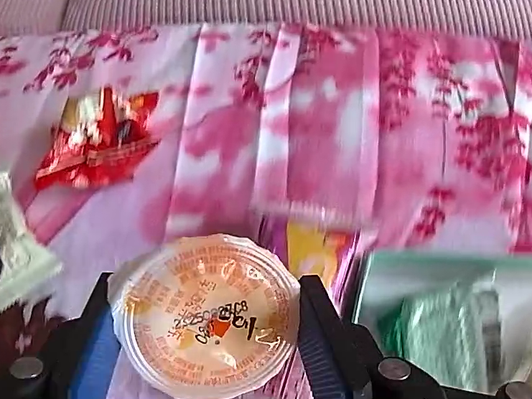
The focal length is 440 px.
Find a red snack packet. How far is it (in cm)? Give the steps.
Position in the image: (103, 139)
Endpoints: (96, 92), (96, 186)
Apparent span = 186 - 92 = 94 px
Real span ≈ 5.0 cm
Depth = focal length · real span / apparent span = 440 · 5.0 / 94 = 23.4 cm
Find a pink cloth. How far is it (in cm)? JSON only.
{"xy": [477, 146], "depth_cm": 22.3}
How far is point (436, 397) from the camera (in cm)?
6.0
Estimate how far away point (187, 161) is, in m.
0.25
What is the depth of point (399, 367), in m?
0.07
